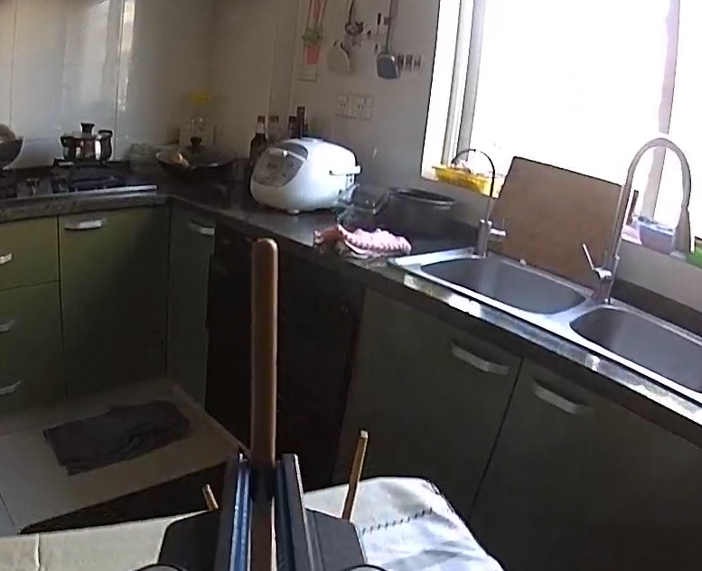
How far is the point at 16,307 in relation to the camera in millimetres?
1497

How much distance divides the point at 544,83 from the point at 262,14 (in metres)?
1.190

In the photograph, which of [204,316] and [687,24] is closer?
[687,24]

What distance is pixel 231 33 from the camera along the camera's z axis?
2214 mm

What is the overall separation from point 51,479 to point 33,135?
129.2 centimetres

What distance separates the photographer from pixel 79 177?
1.756 m

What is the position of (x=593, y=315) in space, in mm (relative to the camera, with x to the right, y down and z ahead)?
(551, 57, 1176)

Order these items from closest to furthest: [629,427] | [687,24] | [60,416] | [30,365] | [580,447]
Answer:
1. [629,427]
2. [580,447]
3. [687,24]
4. [30,365]
5. [60,416]

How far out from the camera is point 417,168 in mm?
1784

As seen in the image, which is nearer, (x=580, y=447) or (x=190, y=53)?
(x=580, y=447)

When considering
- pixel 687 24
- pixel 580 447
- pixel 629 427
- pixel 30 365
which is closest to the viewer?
pixel 629 427

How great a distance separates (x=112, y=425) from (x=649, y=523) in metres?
1.657

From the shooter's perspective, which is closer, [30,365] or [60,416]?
[30,365]

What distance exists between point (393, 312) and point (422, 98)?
874 millimetres

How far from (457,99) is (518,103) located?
0.703 feet

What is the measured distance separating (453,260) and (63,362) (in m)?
1.294

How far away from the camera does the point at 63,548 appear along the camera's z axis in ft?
1.451

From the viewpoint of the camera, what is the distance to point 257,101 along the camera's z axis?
2138mm

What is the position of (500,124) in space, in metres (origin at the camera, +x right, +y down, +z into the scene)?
(0.486, -0.512, 1.679)

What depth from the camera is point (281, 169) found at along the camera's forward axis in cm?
163.3

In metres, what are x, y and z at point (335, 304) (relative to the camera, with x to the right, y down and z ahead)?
(-0.036, 0.043, 1.300)

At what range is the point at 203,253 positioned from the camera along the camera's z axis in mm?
1684

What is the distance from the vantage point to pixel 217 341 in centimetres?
170.1
